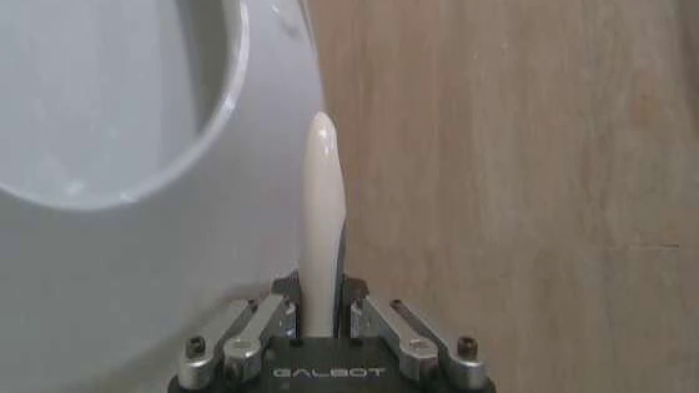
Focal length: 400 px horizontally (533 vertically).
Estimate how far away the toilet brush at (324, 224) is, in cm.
18.1
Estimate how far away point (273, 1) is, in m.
0.301
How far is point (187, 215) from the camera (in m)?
0.220
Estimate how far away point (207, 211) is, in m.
0.230
